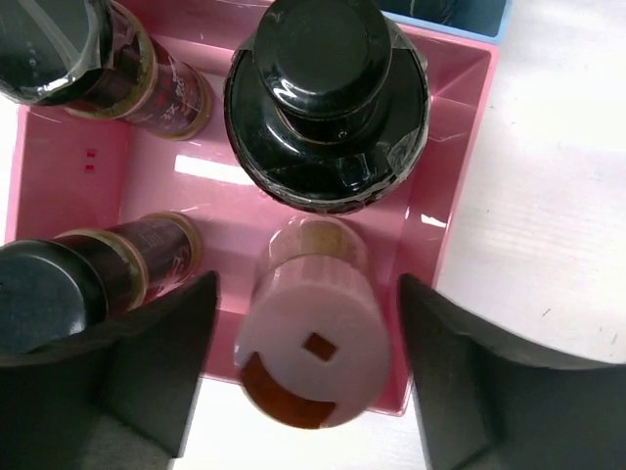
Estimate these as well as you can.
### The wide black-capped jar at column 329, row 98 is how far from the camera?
Approximately 6.9 centimeters.

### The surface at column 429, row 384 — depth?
Approximately 10.6 centimeters.

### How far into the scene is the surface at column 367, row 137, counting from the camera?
Approximately 9.5 centimeters.

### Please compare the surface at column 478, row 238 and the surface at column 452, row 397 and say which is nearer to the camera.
The surface at column 452, row 397.

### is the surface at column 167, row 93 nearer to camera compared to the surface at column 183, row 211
Yes.

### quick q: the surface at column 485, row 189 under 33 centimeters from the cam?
Yes.

